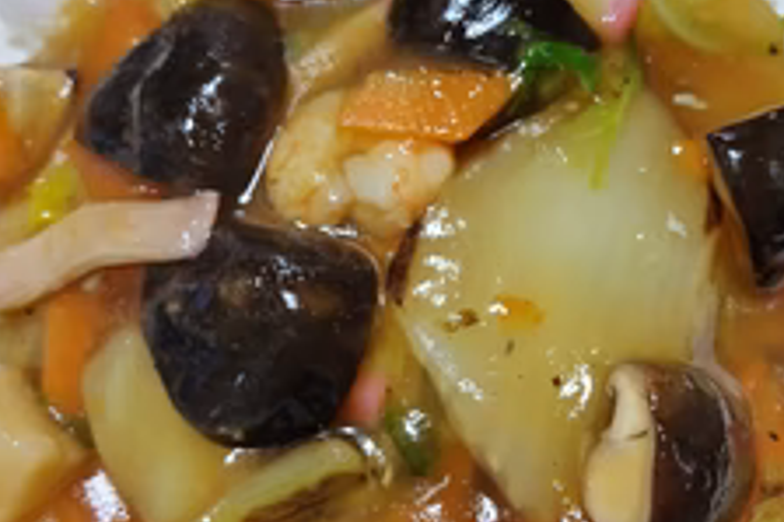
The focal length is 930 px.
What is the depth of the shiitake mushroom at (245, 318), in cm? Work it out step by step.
Edges: (140, 316), (375, 316)
Physical span: about 4.3 cm
Apparent span = 375 - 140 = 235 px
Depth = focal length * physical span / apparent span = 930 * 4.3 / 235 = 17.0 cm
